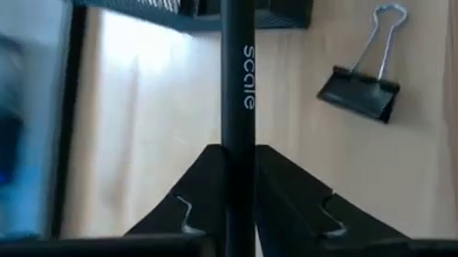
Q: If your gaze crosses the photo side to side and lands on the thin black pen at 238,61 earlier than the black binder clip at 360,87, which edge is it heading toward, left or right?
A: right
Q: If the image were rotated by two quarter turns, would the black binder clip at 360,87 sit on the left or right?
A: left
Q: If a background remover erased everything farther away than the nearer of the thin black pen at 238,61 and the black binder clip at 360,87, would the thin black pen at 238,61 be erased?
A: no
